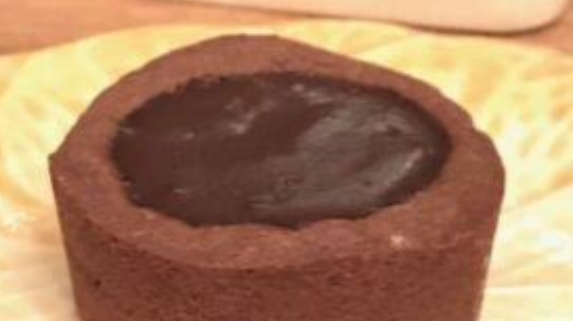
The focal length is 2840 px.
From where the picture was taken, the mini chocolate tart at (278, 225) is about 44.3 centimeters away.
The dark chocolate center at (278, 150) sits 45.9 centimeters from the camera.
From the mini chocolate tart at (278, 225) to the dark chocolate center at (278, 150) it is 2.0 centimeters.
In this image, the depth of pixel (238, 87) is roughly 48.0 centimeters.
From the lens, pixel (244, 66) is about 48.7 centimeters away.
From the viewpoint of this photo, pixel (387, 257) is 44.2 centimeters away.
